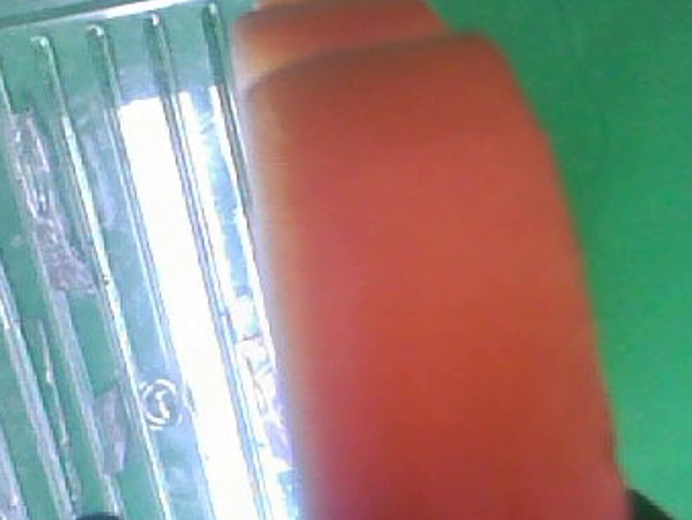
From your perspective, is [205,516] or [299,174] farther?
[205,516]

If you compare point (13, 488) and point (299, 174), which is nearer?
point (299, 174)

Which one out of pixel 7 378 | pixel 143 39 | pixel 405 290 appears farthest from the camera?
pixel 7 378

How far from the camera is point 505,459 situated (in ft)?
0.236

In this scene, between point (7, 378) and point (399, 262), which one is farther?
point (7, 378)

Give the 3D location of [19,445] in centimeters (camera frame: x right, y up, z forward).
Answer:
(-7.2, -4.1, 22.3)

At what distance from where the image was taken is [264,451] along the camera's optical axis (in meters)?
0.218

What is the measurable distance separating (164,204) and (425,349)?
0.142 metres

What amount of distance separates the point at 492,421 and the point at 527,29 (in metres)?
0.133

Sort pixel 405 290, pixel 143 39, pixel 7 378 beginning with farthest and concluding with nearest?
pixel 7 378
pixel 143 39
pixel 405 290

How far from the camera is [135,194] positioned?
0.675 ft

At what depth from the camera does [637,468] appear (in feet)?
0.698

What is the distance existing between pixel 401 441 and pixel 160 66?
0.142 m

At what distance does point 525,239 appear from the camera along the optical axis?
0.072m

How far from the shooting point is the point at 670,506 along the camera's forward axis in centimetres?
21.5

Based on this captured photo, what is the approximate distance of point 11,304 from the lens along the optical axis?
214 millimetres

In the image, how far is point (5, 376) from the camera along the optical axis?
0.218 meters

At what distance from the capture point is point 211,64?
19.8 cm

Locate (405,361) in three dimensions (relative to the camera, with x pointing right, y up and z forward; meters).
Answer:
(0.004, -0.007, 0.071)

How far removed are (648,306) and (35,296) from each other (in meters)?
0.125

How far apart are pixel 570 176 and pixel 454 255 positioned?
0.133 m

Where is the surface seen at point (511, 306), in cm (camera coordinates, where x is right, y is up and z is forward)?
(1.2, -0.3, 7.2)

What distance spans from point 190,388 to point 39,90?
6.8 centimetres
